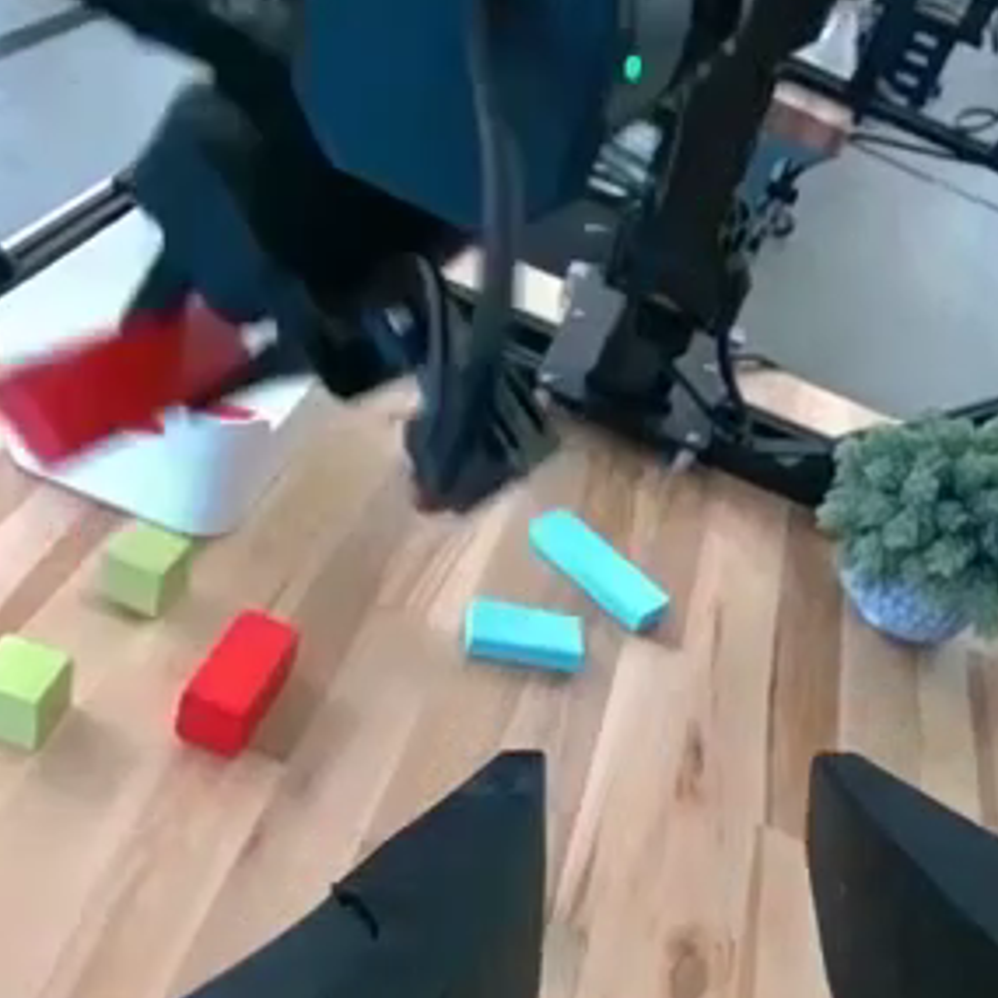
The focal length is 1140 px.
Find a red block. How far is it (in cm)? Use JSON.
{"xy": [229, 691], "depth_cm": 47.5}
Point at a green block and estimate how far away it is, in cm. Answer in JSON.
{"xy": [19, 684], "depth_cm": 44.3}
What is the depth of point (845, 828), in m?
0.09
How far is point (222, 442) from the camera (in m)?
0.54
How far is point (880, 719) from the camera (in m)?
0.65
